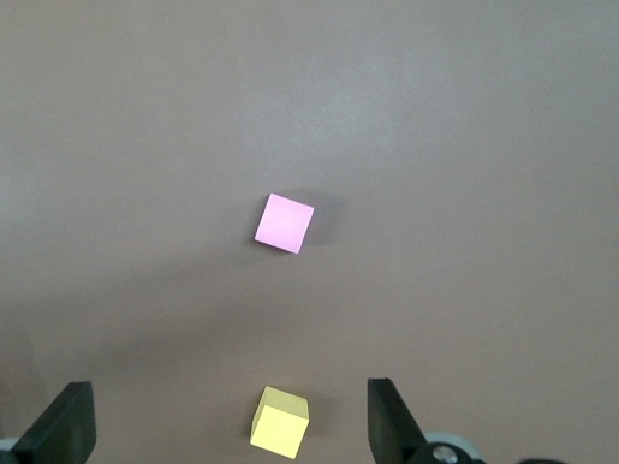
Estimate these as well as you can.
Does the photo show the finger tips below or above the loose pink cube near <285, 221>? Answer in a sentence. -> In the photo, the finger tips are below the loose pink cube near <285, 221>.
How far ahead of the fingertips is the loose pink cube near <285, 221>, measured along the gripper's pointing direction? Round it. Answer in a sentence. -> The approach-axis offset between the TCP and the loose pink cube near <285, 221> is 43 centimeters.
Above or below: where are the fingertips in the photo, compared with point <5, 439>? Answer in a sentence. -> In the photo, the fingertips are above point <5, 439>.
